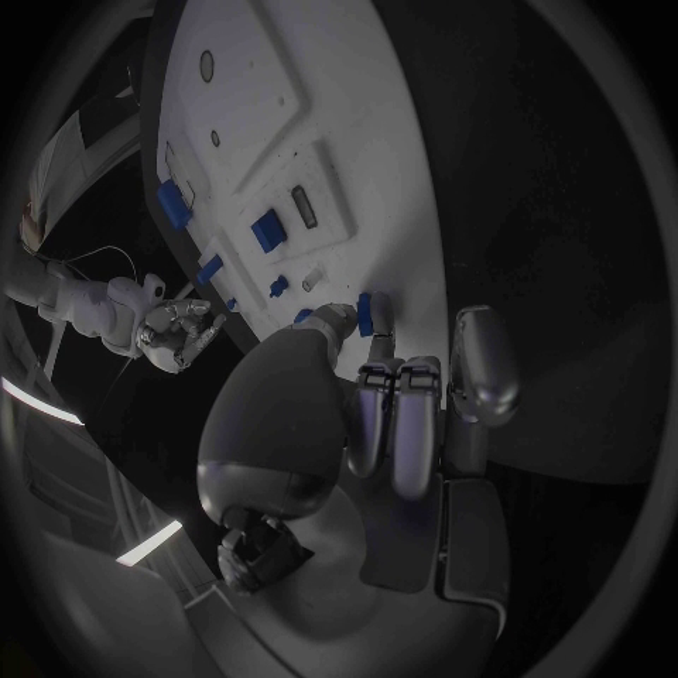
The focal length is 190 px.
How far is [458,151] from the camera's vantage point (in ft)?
0.203

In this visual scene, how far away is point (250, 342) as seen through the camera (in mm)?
510

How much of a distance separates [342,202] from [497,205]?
85 millimetres

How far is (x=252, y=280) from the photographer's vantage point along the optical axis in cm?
24.2

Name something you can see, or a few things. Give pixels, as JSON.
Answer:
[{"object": "board", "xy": [304, 115]}]

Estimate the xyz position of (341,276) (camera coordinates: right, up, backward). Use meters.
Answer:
(-0.001, 0.041, -0.152)

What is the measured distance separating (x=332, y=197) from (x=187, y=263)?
585 millimetres

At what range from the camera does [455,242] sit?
0.299 ft

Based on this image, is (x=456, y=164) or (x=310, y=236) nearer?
(x=456, y=164)

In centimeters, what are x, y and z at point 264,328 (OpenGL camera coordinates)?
(-14.3, 1.7, -34.1)

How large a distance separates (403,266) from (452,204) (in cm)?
4.3

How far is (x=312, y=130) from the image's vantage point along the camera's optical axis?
0.277 feet

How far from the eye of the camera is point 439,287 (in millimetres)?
109

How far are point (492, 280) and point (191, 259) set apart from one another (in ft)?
1.944

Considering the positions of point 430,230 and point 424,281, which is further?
point 424,281

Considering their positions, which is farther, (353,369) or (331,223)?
(353,369)

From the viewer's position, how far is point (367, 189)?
3.72 inches

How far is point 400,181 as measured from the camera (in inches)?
3.26
